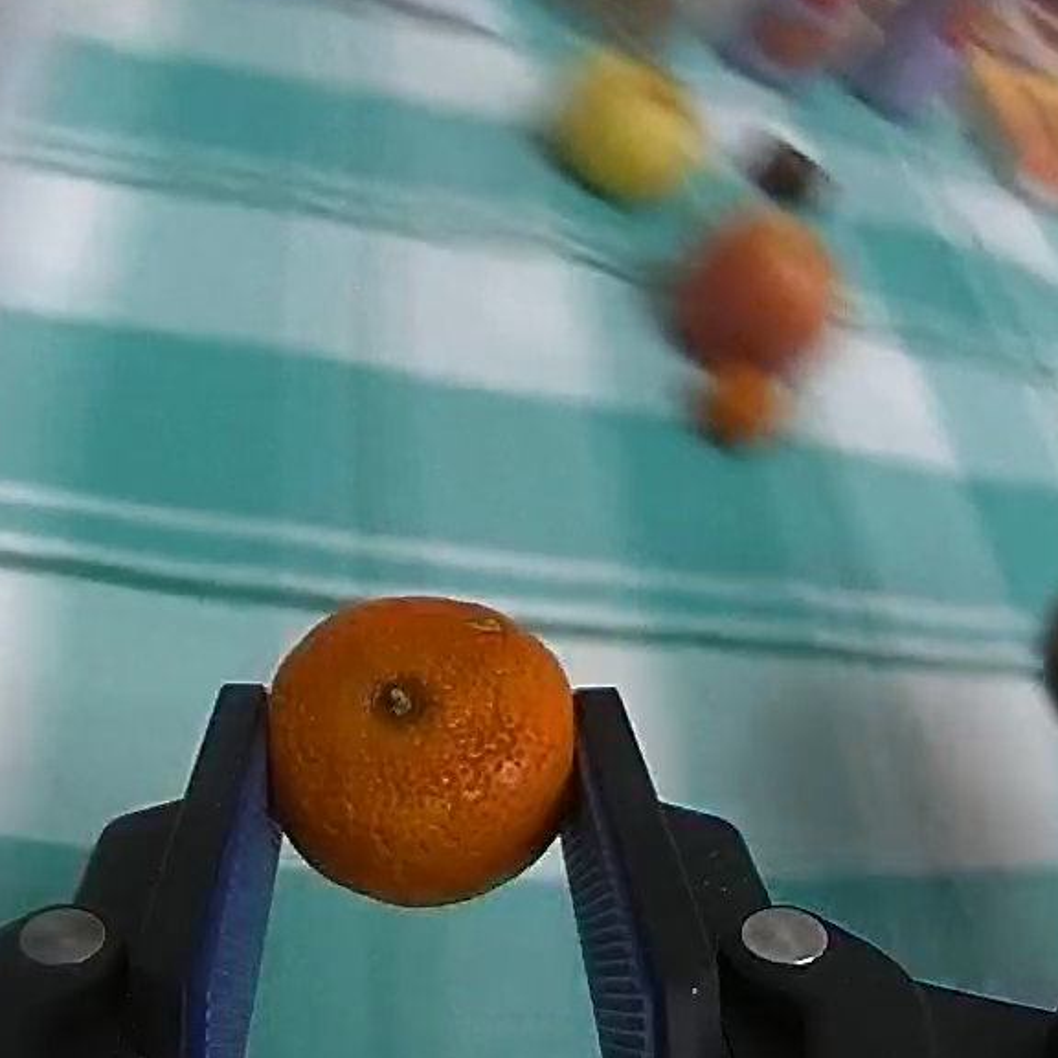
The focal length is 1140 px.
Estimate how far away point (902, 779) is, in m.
0.33
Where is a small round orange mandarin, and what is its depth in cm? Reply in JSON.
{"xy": [421, 748], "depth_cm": 10.3}
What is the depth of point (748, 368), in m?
0.42
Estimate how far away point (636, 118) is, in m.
0.47
